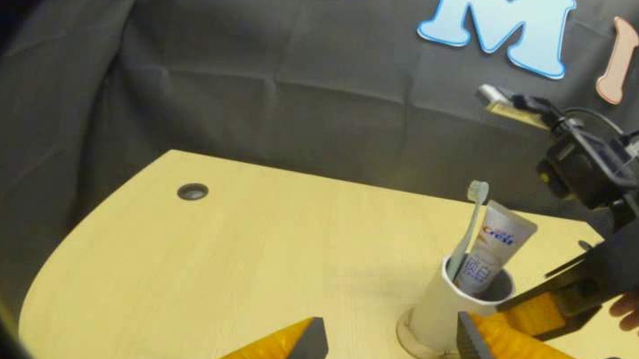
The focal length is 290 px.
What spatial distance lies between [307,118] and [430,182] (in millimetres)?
398

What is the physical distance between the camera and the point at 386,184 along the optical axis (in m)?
0.787

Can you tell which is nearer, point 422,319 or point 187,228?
point 422,319

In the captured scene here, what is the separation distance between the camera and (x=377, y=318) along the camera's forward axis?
29.4 cm

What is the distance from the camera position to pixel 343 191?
0.612m

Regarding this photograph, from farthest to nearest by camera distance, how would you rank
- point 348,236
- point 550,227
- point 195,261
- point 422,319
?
point 550,227 > point 348,236 > point 195,261 > point 422,319

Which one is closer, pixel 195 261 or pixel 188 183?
pixel 195 261

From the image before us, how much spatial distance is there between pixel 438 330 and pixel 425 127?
1.998 ft

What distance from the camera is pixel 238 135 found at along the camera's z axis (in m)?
0.801

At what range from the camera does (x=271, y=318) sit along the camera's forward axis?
0.912ft

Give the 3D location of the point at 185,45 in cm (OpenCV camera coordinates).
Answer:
(-44.0, -45.3, 71.4)

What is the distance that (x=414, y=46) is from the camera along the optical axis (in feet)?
2.086

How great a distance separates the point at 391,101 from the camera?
70.1 cm

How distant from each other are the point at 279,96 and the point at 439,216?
0.536 m

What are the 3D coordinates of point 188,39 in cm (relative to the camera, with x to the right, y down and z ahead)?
(-43.2, -47.2, 70.4)

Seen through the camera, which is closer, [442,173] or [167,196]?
[167,196]

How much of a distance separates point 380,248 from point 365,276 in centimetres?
7.9

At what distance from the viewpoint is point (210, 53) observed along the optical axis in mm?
717

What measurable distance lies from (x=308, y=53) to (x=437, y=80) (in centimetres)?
34.6

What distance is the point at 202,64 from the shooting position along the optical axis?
0.733 metres

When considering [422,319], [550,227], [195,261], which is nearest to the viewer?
[422,319]

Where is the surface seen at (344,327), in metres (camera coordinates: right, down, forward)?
(0.018, 0.185, 0.277)

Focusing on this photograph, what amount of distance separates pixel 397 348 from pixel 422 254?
0.209 metres
